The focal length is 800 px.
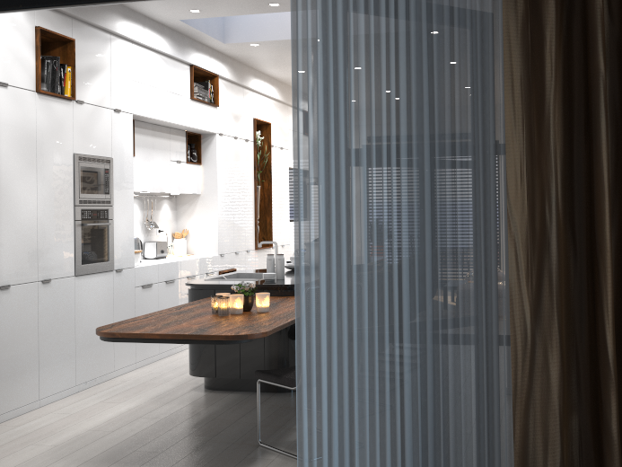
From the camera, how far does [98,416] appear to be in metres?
5.87

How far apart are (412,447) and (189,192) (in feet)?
24.7

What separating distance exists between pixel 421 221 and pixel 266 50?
7718mm

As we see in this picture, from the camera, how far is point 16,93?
589cm

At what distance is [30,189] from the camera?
606 cm

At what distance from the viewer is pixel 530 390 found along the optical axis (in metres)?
1.70

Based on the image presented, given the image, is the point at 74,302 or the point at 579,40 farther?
the point at 74,302

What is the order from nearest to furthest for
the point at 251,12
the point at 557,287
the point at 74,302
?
the point at 557,287 → the point at 74,302 → the point at 251,12

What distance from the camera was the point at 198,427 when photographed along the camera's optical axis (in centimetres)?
548

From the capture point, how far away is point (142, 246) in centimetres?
843

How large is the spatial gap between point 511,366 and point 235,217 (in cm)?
826

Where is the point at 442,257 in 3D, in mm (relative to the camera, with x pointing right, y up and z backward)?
(317, -57, -1913)

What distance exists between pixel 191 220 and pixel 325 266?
7.71m

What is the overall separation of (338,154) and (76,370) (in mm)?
5232

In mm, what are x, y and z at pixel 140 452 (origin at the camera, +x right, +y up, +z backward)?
(-1037, -1331, -4967)

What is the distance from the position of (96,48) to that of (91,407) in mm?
3008

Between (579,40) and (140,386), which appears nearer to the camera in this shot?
(579,40)

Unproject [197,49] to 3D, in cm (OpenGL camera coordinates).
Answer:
(-125, 203, -879)

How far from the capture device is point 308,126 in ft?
6.51

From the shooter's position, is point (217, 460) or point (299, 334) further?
point (217, 460)

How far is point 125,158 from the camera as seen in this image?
291 inches

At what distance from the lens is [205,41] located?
28.9 feet

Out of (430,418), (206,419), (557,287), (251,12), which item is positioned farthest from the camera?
(251,12)
